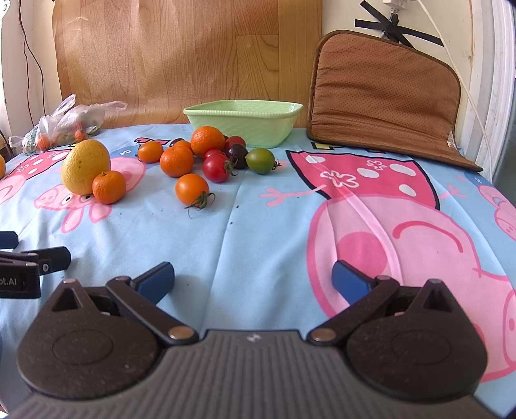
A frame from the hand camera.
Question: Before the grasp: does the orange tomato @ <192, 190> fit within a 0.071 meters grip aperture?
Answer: Yep.

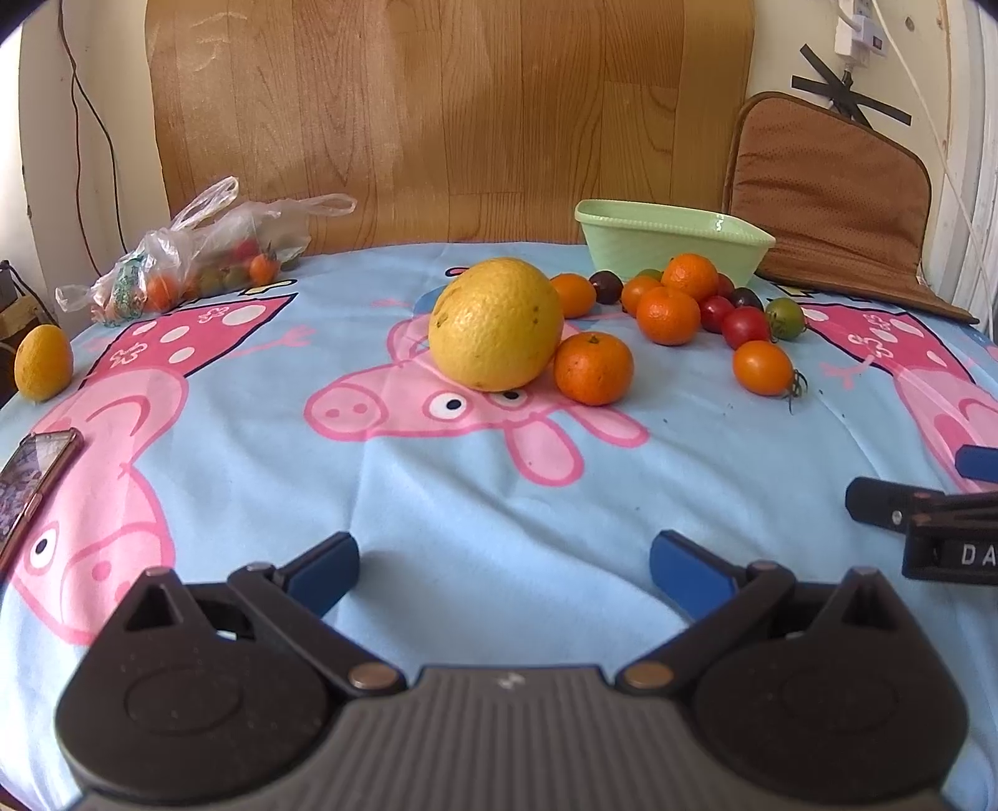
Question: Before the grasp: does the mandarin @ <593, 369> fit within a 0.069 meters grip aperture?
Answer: Yep.

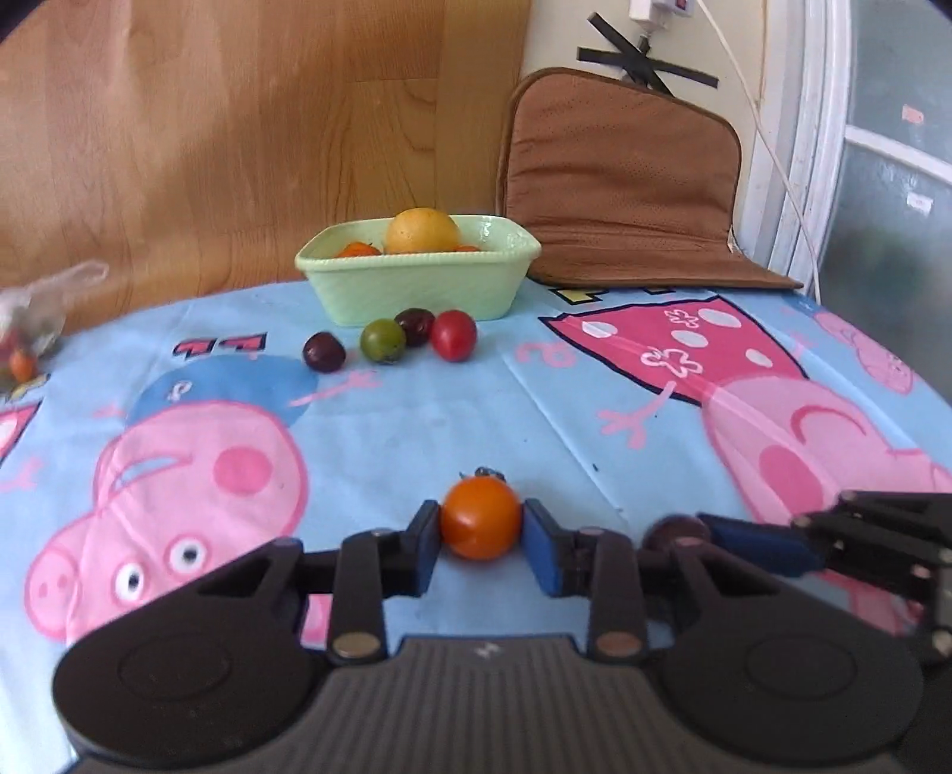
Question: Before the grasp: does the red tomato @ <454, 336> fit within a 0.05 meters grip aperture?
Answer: Yep.

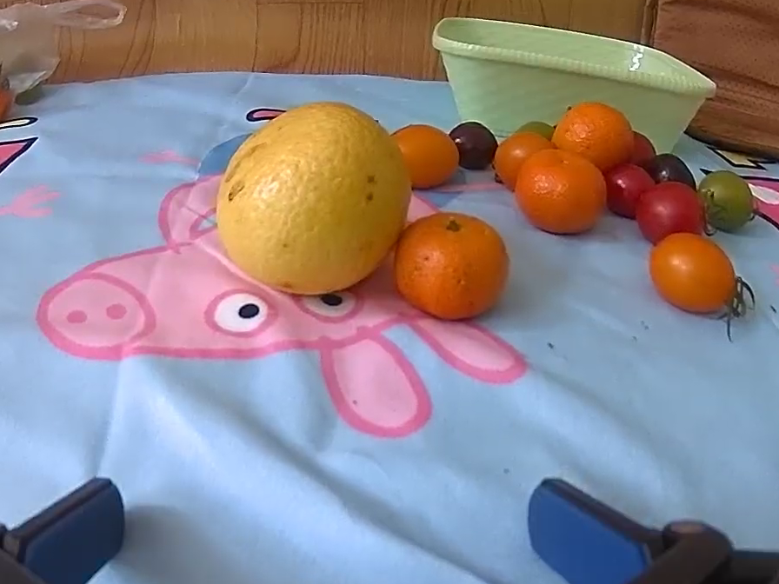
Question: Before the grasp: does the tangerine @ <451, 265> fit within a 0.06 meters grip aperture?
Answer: Yep.

